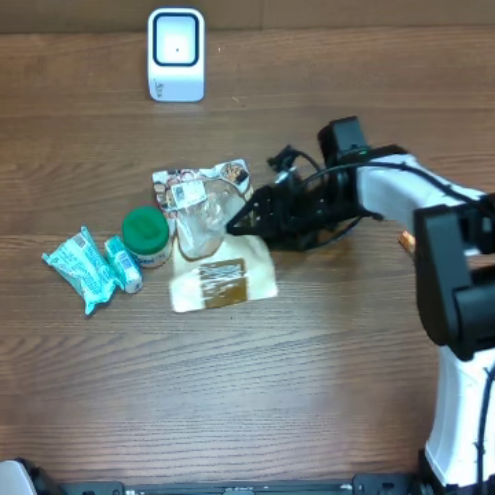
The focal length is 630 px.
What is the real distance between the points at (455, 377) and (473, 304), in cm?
8.8
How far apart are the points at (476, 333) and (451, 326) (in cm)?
2.9
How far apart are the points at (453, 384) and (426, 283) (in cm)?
11.4
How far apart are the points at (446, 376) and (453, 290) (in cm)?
11.3
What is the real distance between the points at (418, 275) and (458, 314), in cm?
5.3
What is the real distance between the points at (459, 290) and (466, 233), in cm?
6.6
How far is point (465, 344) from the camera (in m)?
0.552
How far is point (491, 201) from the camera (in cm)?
55.0
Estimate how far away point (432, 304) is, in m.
0.560
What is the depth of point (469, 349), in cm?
55.7
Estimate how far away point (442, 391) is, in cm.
63.6
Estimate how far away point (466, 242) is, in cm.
58.4
